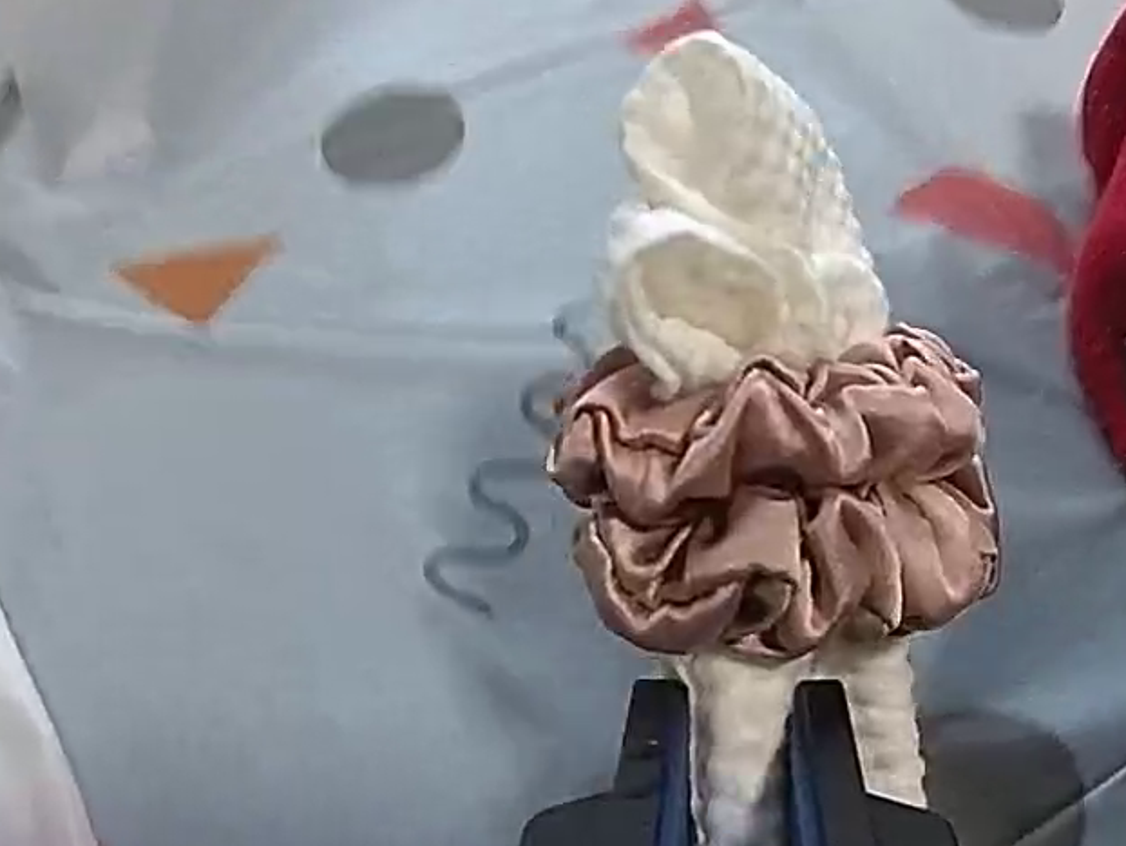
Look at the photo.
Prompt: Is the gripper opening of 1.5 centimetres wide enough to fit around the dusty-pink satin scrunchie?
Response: no

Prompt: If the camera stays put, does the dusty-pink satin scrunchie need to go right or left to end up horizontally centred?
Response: left

